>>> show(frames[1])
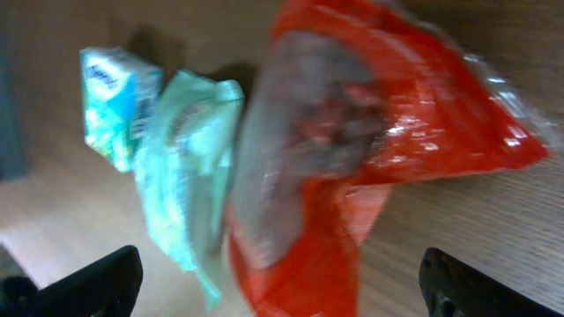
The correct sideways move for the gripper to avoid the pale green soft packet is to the right.
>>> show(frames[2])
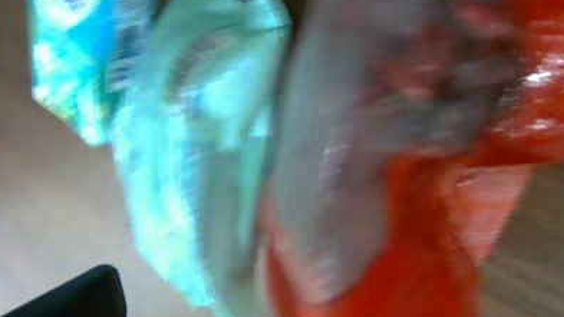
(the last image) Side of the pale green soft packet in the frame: left.
